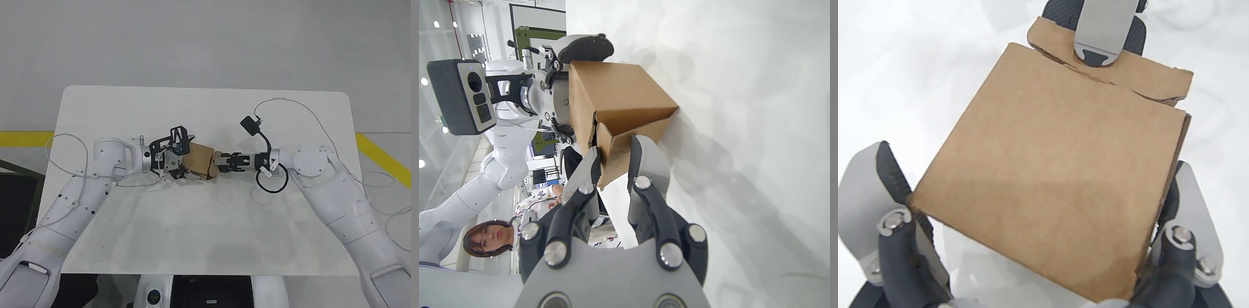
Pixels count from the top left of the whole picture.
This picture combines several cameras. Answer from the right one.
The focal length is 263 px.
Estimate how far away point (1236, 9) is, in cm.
23.3
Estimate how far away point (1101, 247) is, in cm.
9.3
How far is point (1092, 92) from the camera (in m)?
0.114
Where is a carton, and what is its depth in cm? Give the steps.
Location: (1064, 142)
Opposite edges: (1016, 261), (1088, 66)
Size in the image = √((1088 − 1016)² + (261 − 66)²) = 208 px
True size ≈ 8.9 cm
Depth = focal length × true size ÷ size in the image = 263 × 8.9 ÷ 208 = 11.3 cm
